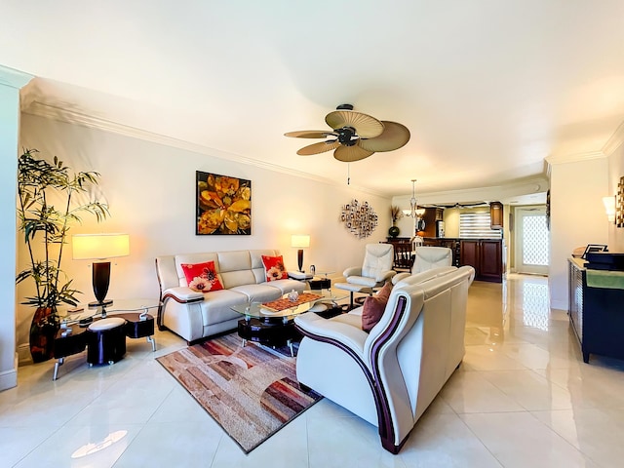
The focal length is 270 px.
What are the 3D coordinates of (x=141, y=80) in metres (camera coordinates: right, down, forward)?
(-1.42, -1.28, 2.24)

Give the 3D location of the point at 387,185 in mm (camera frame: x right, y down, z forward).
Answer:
(1911, -1221, 6777)

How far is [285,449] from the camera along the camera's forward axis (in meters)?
1.50

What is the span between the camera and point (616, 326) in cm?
238

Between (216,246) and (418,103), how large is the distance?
10.9 feet

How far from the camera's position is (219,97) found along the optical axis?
2518 mm

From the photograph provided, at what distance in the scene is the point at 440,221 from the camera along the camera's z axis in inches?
341

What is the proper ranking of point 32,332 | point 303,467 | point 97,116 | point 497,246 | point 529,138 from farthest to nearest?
point 497,246 → point 529,138 → point 97,116 → point 32,332 → point 303,467

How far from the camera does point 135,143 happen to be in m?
3.37

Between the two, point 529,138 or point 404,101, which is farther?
point 529,138

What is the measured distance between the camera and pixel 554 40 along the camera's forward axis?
1737mm

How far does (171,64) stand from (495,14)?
216 cm

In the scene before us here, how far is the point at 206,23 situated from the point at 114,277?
293cm

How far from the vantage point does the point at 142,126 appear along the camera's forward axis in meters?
3.22

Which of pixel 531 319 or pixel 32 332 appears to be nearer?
pixel 32 332

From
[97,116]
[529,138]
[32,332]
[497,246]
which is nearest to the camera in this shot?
[32,332]

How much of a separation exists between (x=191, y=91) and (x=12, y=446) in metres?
2.70

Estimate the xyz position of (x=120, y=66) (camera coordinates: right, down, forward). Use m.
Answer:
(-1.47, -1.28, 2.05)

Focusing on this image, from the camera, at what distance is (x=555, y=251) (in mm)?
4383

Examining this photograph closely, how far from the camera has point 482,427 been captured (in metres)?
1.68

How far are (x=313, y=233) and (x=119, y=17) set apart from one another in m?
4.56

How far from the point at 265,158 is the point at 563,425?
4.42 m
